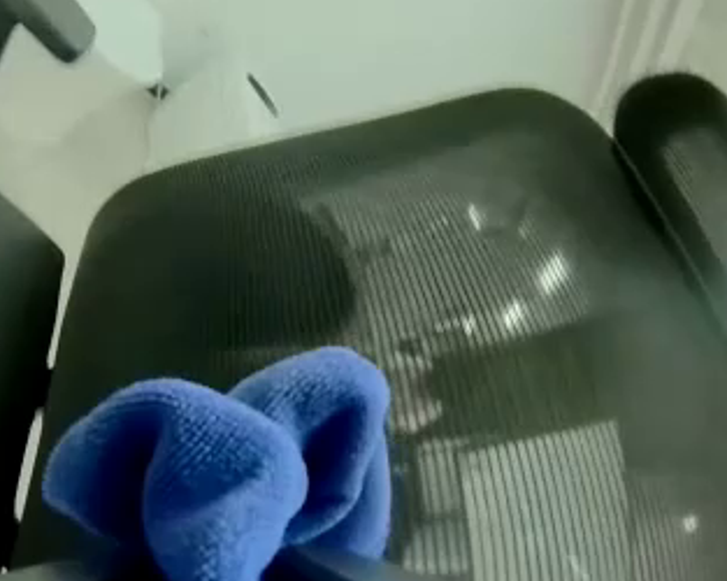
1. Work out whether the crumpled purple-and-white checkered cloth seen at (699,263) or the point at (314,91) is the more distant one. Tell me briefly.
I can't answer that: there isn't a crumpled purple-and-white checkered cloth in the photo.
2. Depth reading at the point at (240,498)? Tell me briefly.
0.058 meters from the camera.
